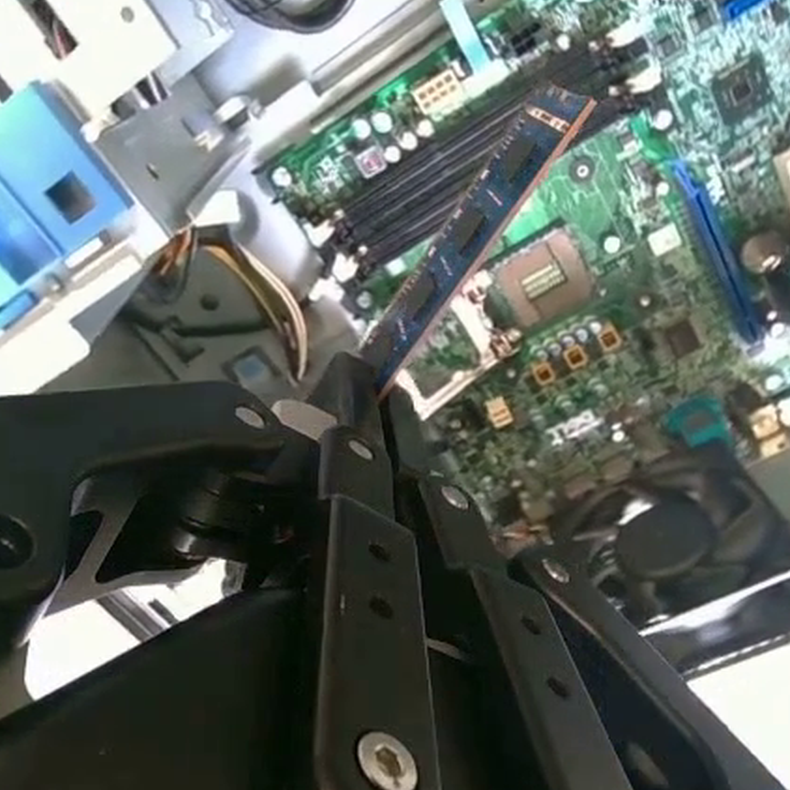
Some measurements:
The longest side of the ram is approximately 6.3 cm.
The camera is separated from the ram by 14.1 cm.
